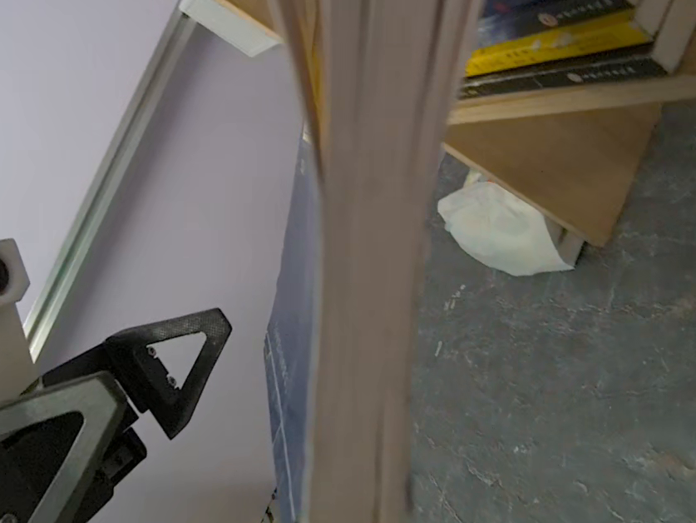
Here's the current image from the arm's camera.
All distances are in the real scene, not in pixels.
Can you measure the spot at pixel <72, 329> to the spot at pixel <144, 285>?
It comes to 9.6 centimetres.
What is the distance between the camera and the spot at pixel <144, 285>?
The camera is 70.3 centimetres from the spot at pixel <144, 285>.
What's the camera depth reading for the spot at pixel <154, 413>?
Looks like 32.6 centimetres.
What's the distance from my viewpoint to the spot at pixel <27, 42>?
It's roughly 61.9 centimetres from the lens.
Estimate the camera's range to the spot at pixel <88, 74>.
It's about 64.4 centimetres away.
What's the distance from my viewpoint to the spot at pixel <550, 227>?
It's 46.2 centimetres away.
